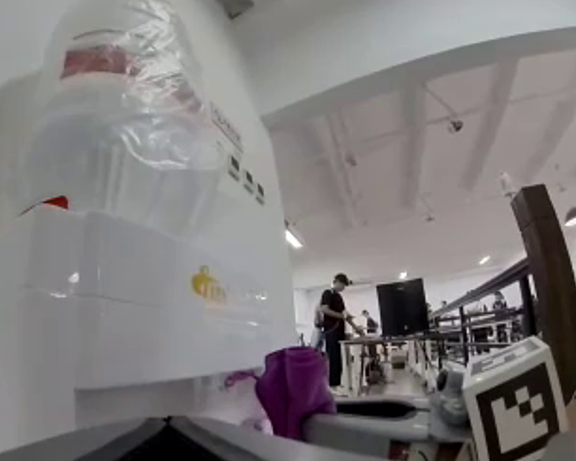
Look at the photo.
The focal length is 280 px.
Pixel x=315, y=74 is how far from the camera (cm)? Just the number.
188
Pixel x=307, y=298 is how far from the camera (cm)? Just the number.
629
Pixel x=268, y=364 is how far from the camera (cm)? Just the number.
24
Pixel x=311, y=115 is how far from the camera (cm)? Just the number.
198
